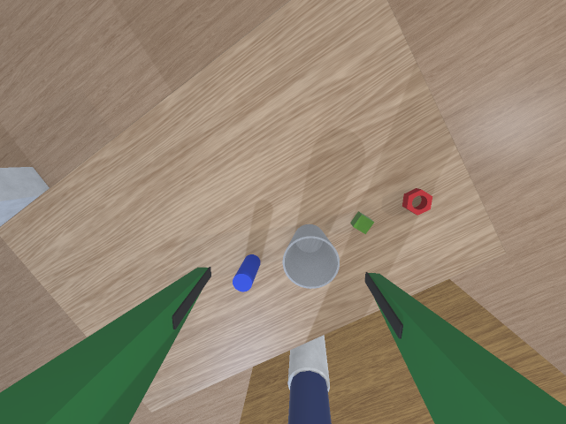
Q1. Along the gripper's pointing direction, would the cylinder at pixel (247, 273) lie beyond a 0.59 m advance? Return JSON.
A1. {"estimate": false}

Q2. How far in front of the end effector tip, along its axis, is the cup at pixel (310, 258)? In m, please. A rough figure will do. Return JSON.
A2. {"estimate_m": 0.28}

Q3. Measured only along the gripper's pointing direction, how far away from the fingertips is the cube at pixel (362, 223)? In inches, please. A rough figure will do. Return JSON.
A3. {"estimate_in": 11}

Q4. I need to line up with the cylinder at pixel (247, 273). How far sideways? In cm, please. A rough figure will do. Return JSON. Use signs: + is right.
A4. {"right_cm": -7}

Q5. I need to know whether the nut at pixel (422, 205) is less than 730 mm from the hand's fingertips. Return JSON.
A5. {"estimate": true}

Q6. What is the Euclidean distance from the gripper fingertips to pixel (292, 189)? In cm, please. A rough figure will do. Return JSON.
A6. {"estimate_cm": 31}

